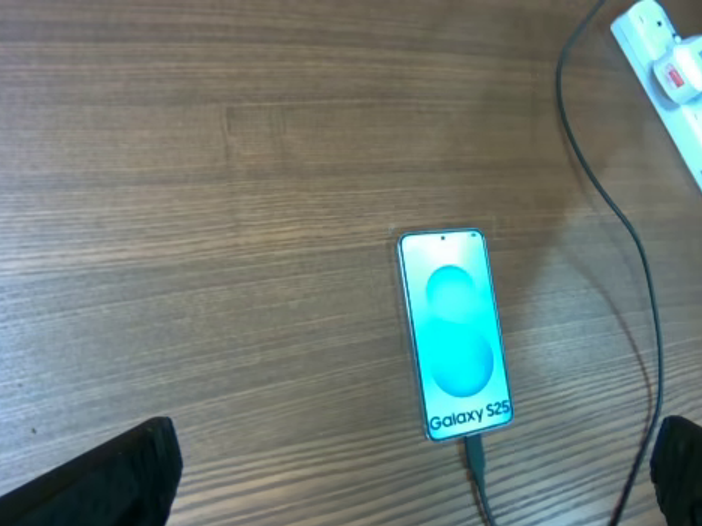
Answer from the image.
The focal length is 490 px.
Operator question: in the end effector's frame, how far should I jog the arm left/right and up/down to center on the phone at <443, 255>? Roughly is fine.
2 cm right and 7 cm down
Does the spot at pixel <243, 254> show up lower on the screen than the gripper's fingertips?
no
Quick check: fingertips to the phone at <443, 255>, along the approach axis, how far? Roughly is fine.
~25 cm
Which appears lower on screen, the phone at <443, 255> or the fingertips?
the fingertips
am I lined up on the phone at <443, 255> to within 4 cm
no
